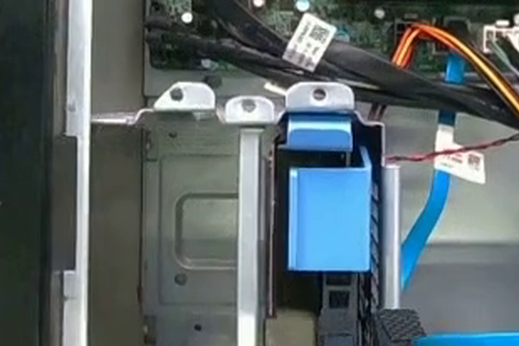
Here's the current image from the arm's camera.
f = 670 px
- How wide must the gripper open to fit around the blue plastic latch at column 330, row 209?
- I'd estimate 2.0 centimetres.
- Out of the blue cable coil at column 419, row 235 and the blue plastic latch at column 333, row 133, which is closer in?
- I'd say the blue plastic latch.
